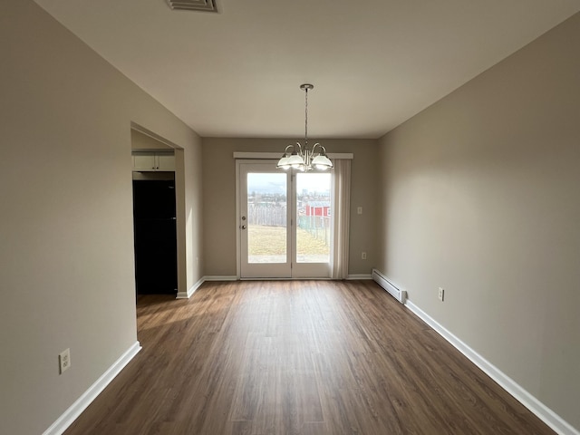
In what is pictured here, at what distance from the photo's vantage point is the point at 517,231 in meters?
2.04

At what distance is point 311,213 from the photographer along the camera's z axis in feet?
16.2

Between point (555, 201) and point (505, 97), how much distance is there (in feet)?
2.90

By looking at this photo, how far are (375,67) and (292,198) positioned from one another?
281 centimetres

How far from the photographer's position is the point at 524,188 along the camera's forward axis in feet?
6.55

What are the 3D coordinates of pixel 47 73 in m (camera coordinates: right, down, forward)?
(-1.36, -0.81, 1.62)

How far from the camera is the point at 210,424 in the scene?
177 cm

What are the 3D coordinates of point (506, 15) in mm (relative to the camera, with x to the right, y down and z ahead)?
(1239, -1156, 1653)

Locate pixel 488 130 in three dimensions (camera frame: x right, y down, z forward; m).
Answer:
(1.60, -0.71, 2.33)

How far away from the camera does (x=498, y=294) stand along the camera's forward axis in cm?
223

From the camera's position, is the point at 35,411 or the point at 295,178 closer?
the point at 35,411

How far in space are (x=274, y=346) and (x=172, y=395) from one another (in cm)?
95

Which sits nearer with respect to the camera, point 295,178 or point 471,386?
point 471,386

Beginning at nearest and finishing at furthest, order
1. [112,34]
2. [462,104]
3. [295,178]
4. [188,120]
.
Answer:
1. [112,34]
2. [462,104]
3. [188,120]
4. [295,178]

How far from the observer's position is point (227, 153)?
4.78 m

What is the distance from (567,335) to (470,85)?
2.03 metres

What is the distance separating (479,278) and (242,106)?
2853 millimetres

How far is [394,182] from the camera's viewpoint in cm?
427

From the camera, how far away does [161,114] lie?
123 inches

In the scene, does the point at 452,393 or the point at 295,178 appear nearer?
the point at 452,393

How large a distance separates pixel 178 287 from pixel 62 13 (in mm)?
3228

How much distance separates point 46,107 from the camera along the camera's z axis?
1.61 m

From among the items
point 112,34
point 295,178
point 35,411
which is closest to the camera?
point 35,411
